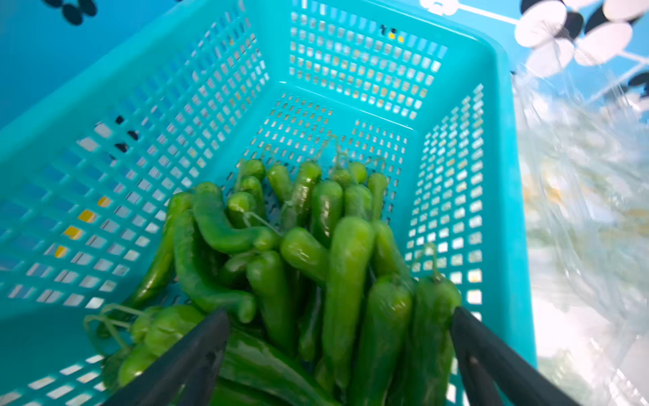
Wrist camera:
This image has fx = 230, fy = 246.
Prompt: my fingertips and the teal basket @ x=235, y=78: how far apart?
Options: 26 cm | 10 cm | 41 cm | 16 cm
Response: 26 cm

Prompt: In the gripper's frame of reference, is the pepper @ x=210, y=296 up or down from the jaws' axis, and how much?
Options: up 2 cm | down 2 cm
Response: down 2 cm

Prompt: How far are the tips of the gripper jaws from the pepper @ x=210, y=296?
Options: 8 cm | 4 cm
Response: 8 cm

